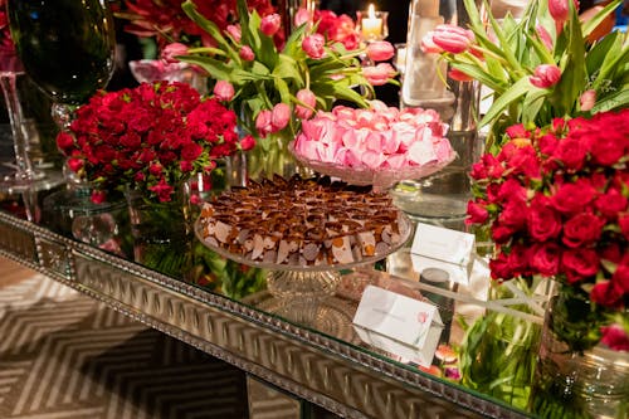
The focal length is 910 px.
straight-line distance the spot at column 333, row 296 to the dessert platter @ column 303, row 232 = 0.12 metres.
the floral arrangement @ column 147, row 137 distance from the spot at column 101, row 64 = 0.30 metres.
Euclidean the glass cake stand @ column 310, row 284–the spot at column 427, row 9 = 0.50 metres.
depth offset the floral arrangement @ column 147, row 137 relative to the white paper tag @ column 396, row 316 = 0.20 metres.
